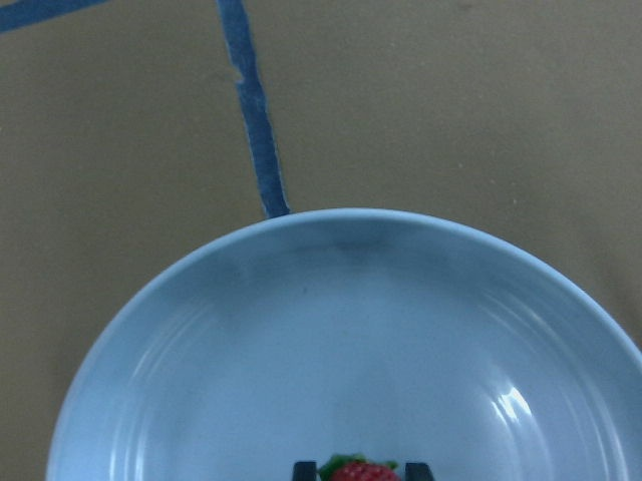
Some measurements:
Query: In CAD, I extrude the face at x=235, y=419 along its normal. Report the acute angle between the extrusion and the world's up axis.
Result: 2 deg
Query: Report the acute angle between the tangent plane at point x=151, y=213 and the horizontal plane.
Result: 0 deg
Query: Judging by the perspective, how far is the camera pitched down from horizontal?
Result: 84 deg
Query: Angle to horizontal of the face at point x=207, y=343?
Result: 22 deg
